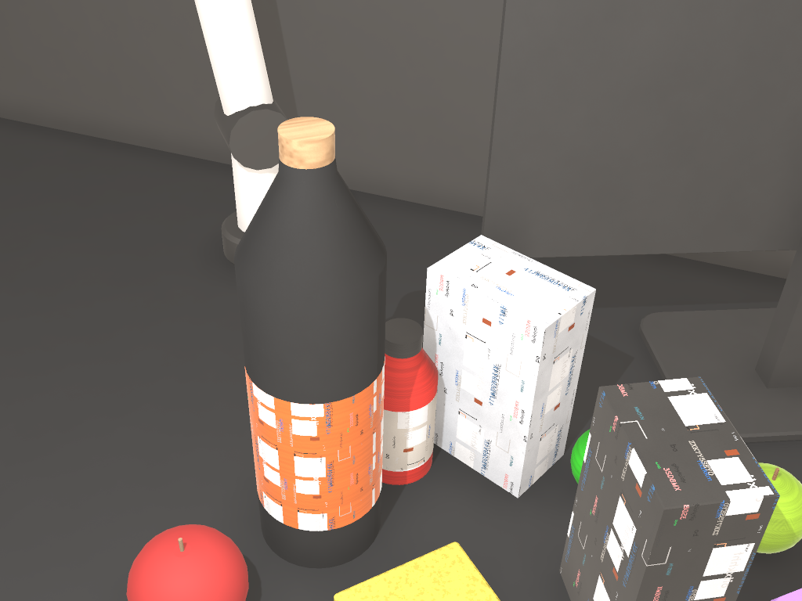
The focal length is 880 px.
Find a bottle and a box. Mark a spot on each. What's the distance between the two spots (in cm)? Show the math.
Bottle: pixel (314, 354), depth ≈ 49.6 cm
Box: pixel (664, 499), depth ≈ 44.3 cm
Offset across the image ≈ 19.5 cm
Depth offset = 49.6 − 44.3 = 5.3 cm
Straight-line distance = √(offset across the image² + depth offset²) = √(19.5² + 5.3²) = 20.2 cm
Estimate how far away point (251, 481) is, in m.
0.672
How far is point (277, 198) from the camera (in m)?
0.471
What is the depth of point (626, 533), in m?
0.488
